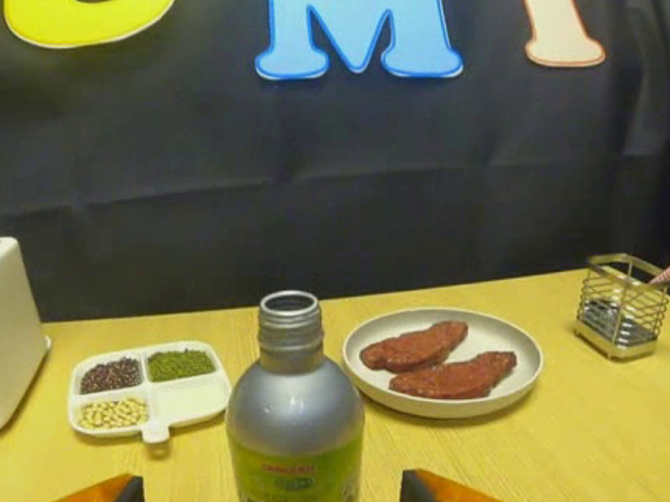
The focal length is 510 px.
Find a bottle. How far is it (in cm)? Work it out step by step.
Pixel: (293, 406)
Edge pixels: (229, 439), (361, 439)
Apparent size = 361 - 229 = 132 px
True size ≈ 5.4 cm
Depth = focal length × true size / apparent size = 510 × 5.4 / 132 = 20.9 cm
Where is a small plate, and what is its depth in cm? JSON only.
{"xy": [492, 336], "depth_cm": 51.0}
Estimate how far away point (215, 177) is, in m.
0.723
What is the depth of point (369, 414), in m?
0.424
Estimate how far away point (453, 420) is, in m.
0.401
